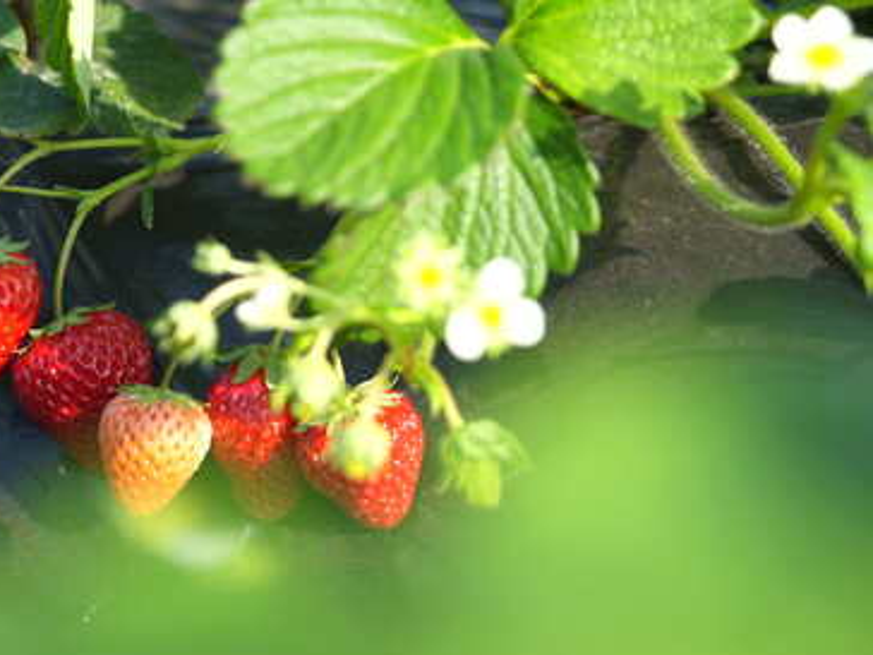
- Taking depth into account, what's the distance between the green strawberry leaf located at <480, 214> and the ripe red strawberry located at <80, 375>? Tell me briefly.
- 10.4 cm or so.
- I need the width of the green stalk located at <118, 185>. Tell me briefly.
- 0.3 cm or so.
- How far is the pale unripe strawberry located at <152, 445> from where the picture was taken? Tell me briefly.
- Roughly 51.4 cm from the viewpoint.
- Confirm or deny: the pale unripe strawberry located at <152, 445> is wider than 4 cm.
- No.
